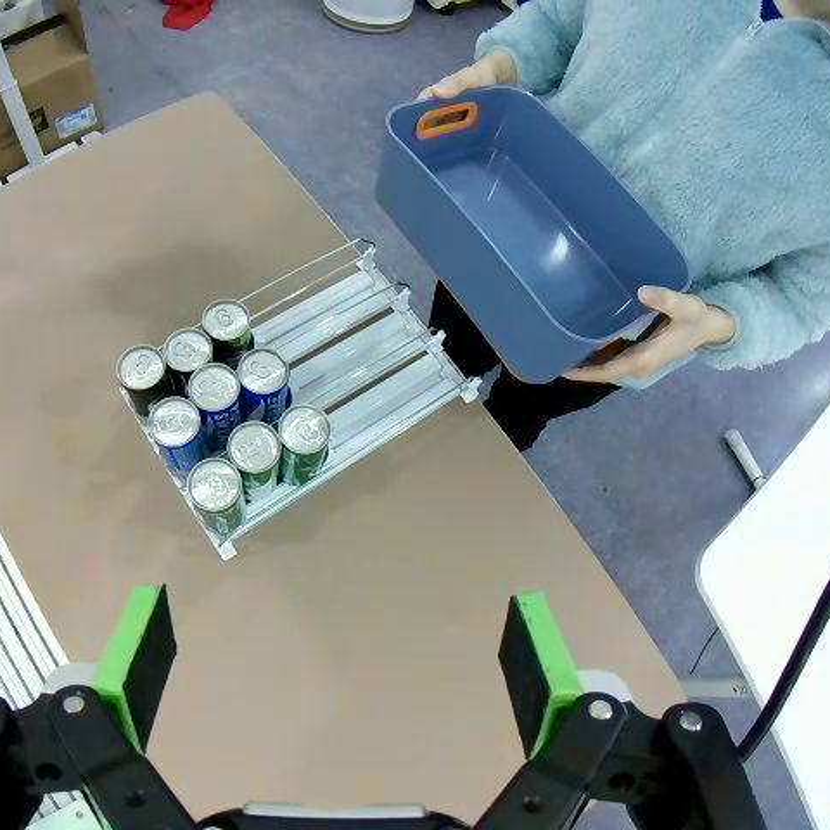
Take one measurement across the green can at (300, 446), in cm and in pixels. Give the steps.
Physical span ≈ 4.3 cm
Edges: (282, 446), (327, 446)
Span in the image = 327 − 282 = 45 px
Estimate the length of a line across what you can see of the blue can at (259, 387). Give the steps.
Physical span ≈ 4.6 cm
Edges: (241, 387), (287, 387)
Span in the image = 287 − 241 = 46 px
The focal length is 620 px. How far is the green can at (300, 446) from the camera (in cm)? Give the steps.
Depth = focal length × physical span ÷ span in the image = 620 × 4.3 ÷ 45 = 59.2 cm
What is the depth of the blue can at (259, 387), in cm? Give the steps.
Depth = focal length × physical span ÷ span in the image = 620 × 4.6 ÷ 46 = 62.0 cm
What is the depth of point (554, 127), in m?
0.560
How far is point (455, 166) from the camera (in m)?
0.634
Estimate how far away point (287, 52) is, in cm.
218.2
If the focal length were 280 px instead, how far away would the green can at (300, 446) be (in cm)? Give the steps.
Depth = focal length × physical span ÷ span in the image = 280 × 4.3 ÷ 45 = 26.8 cm
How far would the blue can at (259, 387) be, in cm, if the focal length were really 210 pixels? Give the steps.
Depth = focal length × physical span ÷ span in the image = 210 × 4.6 ÷ 46 = 21.0 cm
